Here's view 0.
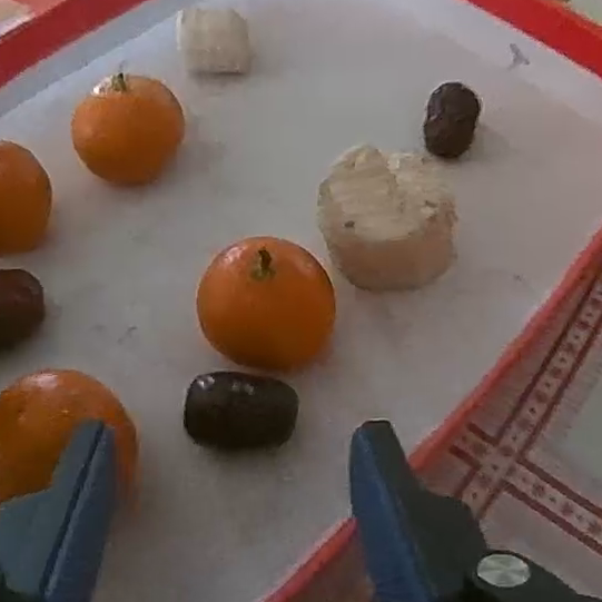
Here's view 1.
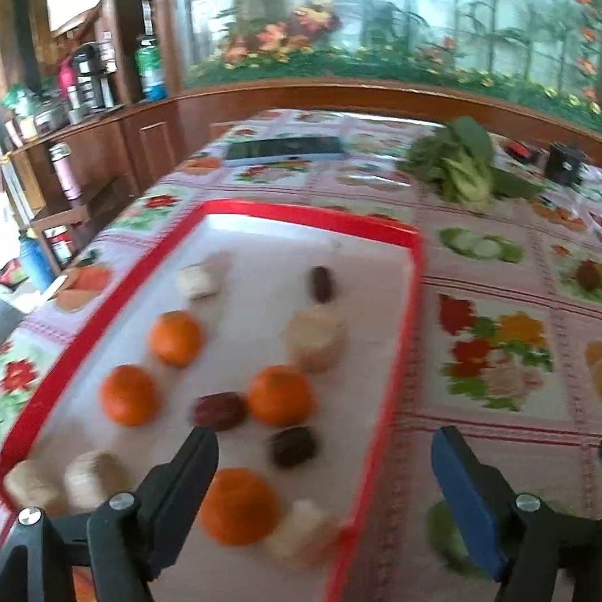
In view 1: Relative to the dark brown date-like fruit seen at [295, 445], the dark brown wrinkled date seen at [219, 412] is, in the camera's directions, 4.0 cm to the left, 1.4 cm up and 0.9 cm forward.
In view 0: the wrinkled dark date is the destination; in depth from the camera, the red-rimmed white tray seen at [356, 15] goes closer
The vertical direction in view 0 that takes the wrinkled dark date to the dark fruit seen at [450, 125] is up.
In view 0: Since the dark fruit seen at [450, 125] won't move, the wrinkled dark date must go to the right in the image to meet it.
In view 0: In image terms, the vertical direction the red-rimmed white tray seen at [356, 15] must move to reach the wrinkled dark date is down.
